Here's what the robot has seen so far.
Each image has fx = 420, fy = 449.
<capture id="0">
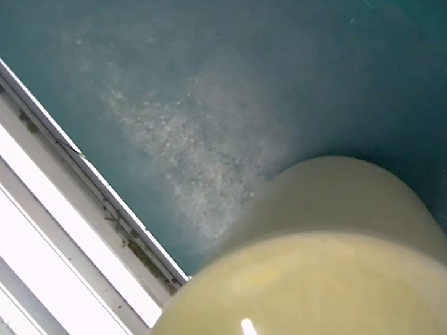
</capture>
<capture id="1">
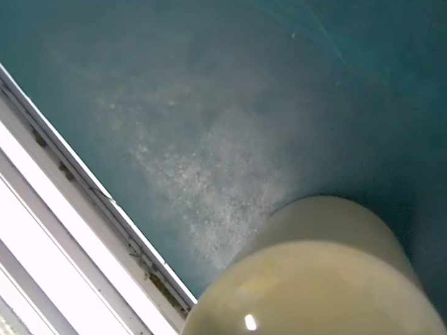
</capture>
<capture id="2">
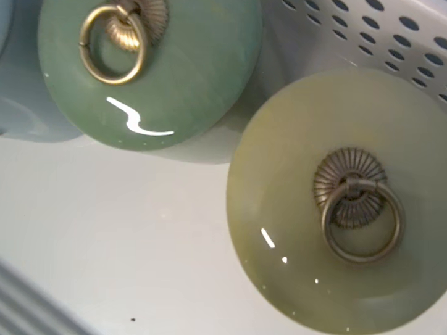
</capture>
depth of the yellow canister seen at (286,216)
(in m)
Maybe 0.127 meters.
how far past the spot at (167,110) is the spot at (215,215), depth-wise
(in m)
Something like 0.083 meters.
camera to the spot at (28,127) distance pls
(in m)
Somewhere near 0.214 meters.
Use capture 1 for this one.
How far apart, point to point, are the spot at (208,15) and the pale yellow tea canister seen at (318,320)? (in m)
Roughly 0.145 meters.
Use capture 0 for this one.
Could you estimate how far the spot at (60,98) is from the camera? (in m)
I'd say 0.188 meters.
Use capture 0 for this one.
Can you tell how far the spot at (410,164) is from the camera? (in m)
Maybe 0.157 meters.
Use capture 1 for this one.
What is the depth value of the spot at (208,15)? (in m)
Looks like 0.202 meters.
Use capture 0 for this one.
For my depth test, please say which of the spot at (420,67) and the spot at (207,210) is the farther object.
My answer is the spot at (207,210).
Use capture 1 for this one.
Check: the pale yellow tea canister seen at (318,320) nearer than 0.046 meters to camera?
no
